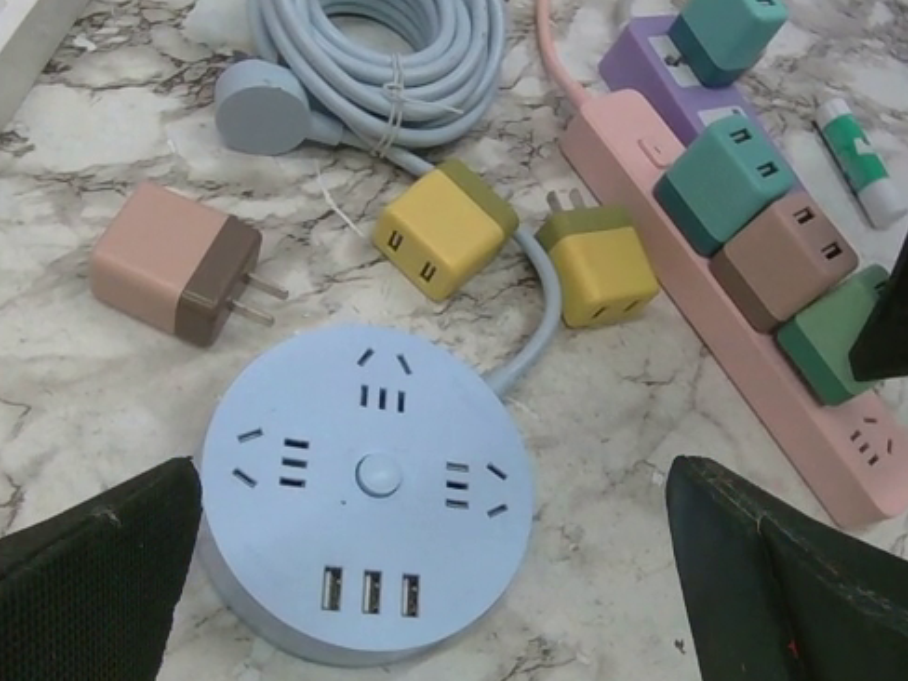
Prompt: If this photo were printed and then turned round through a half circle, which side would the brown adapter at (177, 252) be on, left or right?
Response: Right

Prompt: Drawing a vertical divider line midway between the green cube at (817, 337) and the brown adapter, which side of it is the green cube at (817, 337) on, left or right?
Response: Right

